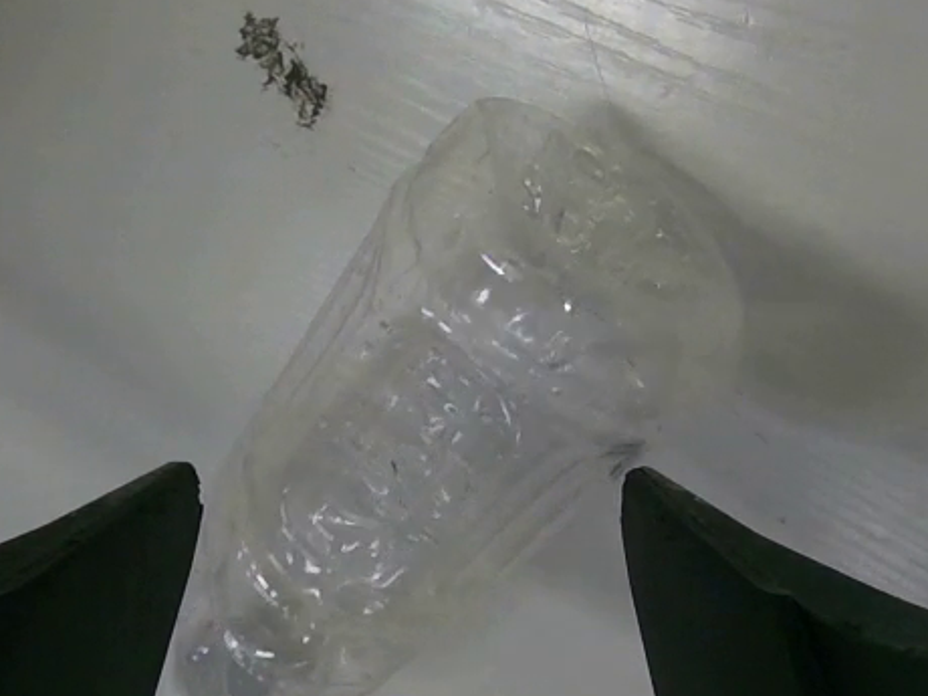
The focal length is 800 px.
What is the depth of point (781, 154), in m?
0.145
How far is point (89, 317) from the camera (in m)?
0.248
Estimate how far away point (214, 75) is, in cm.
19.5
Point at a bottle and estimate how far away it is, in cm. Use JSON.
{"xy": [537, 295], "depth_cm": 17.6}
